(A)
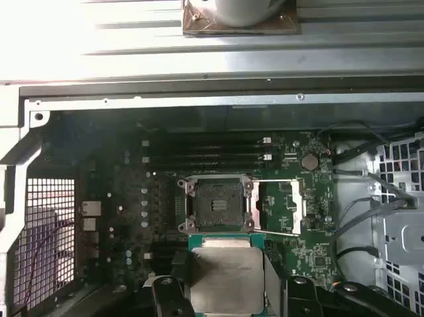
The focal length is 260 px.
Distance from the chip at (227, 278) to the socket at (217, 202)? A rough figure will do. 18 cm
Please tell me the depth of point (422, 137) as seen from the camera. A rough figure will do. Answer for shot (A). 26 cm
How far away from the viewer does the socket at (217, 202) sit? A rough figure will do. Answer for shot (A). 33 cm
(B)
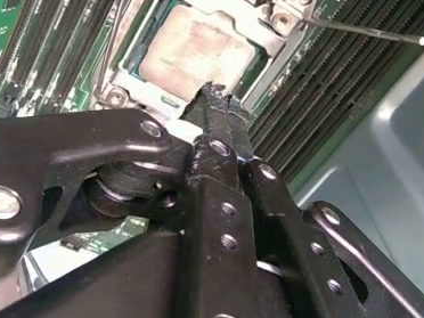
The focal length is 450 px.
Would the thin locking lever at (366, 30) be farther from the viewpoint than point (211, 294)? yes
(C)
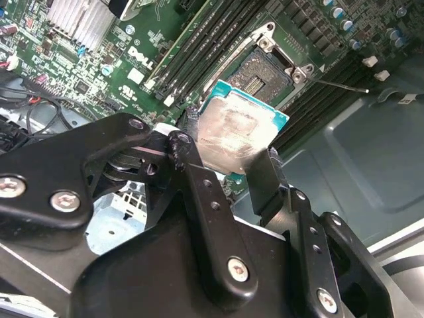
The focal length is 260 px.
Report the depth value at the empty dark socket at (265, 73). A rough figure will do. 25 cm
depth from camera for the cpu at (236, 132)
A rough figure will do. 14 cm
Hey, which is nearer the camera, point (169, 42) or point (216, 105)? point (216, 105)
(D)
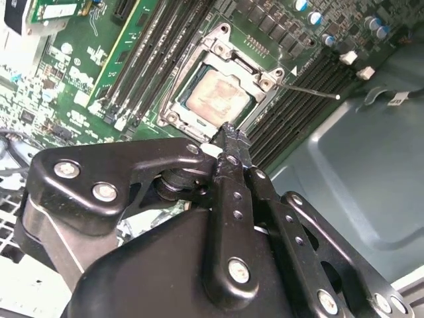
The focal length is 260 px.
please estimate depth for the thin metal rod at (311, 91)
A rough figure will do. 22 cm
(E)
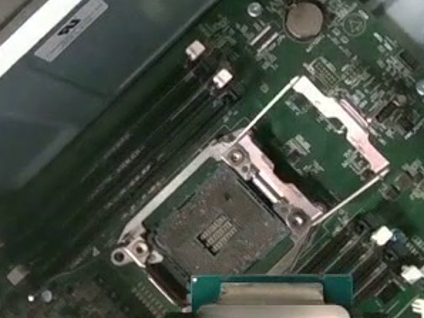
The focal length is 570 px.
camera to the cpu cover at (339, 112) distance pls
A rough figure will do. 30 cm
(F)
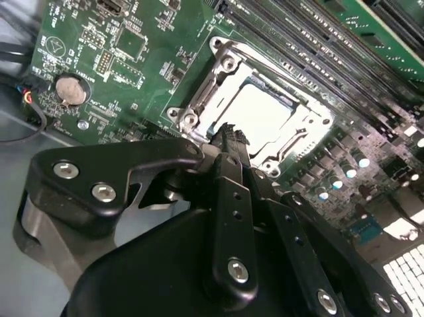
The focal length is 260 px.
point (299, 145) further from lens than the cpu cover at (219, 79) yes
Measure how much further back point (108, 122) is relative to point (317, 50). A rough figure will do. 3 cm
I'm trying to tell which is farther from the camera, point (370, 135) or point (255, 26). point (370, 135)
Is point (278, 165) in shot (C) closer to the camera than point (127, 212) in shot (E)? yes
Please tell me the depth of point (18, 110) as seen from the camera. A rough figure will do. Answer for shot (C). 27 cm
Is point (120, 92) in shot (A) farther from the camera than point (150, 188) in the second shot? yes
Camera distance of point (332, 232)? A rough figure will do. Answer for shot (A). 32 cm
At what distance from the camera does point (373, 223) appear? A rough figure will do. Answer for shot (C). 19 cm
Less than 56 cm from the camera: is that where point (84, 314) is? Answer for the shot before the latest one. yes
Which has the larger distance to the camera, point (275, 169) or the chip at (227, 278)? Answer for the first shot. point (275, 169)
